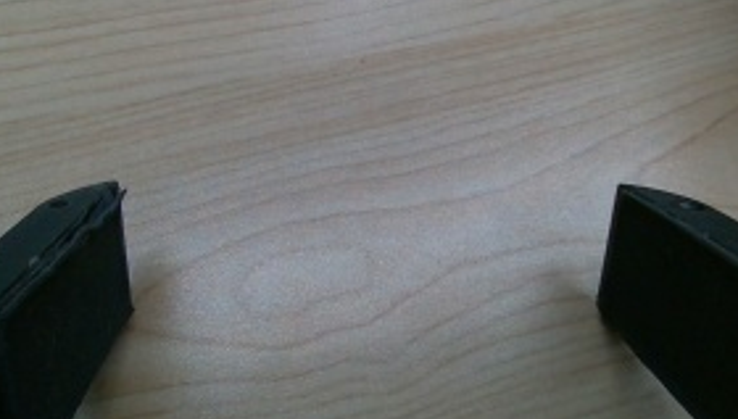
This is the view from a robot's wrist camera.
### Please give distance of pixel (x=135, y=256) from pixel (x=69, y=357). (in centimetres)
3.5

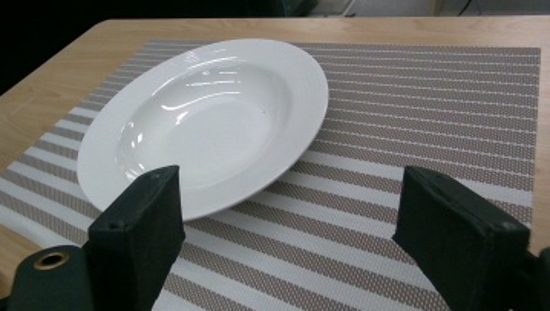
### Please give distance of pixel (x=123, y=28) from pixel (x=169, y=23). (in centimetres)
9.2

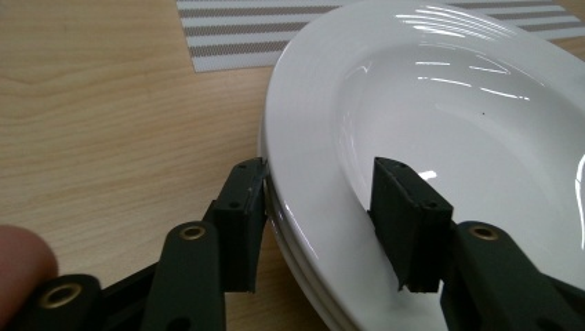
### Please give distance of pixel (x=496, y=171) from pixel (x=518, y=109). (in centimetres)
4.4

